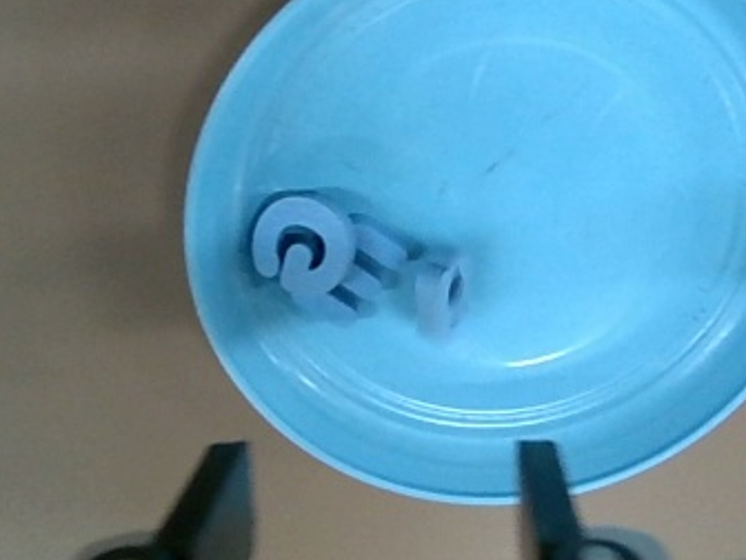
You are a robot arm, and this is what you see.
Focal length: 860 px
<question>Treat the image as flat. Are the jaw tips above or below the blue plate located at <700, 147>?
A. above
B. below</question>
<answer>B</answer>
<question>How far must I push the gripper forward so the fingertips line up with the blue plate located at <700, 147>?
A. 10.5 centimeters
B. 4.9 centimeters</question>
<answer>A</answer>
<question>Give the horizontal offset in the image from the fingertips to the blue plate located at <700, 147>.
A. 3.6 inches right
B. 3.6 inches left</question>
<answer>A</answer>
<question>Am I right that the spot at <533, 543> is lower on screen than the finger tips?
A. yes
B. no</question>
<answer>A</answer>
